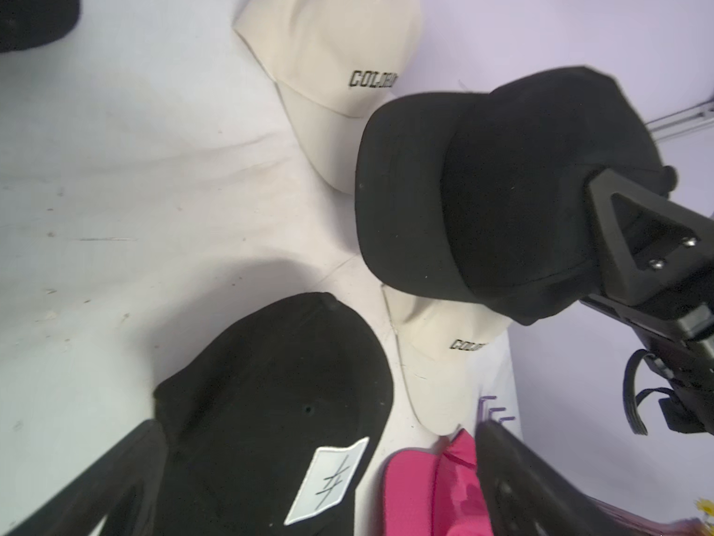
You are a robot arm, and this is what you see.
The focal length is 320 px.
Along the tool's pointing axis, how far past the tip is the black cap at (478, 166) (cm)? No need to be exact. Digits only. 18
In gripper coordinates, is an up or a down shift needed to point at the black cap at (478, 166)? up
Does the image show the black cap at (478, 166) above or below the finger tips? above
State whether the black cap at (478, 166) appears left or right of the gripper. right
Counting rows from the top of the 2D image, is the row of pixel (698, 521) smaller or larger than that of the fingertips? larger
